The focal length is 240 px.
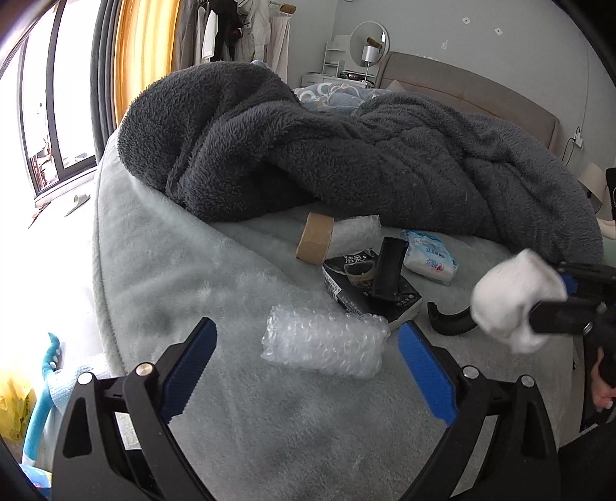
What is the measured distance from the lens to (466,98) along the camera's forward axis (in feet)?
3.73

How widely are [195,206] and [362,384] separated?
0.20m

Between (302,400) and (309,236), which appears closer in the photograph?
(302,400)

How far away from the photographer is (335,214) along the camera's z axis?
276mm

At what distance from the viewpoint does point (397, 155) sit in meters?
0.28

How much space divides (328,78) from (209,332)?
93.62 inches

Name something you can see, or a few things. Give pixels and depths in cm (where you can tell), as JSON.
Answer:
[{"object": "black tissue pack", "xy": [369, 285], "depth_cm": 17.3}, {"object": "blue-white wipes pack", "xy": [431, 258], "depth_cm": 19.9}, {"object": "dark grey blanket", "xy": [346, 153], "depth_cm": 21.5}, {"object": "clear bubble-wrap roll", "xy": [323, 345]}, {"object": "yellow bag", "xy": [12, 416]}, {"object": "brown tape roll", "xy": [316, 242], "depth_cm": 17.7}]

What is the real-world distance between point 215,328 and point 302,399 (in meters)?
0.06

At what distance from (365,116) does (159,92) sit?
31.4 centimetres

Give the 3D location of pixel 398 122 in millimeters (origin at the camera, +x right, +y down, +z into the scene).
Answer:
(148, -212, 314)

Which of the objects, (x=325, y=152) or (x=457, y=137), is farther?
(x=457, y=137)

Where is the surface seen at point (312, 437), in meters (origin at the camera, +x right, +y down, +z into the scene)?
(0.003, 0.093, 0.095)

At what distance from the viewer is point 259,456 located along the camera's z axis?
85mm

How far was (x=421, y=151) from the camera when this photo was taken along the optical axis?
29.0 cm

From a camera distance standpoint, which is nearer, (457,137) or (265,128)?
(265,128)

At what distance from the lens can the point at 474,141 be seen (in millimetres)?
302

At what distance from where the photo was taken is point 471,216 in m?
0.27

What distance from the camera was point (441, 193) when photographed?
258mm
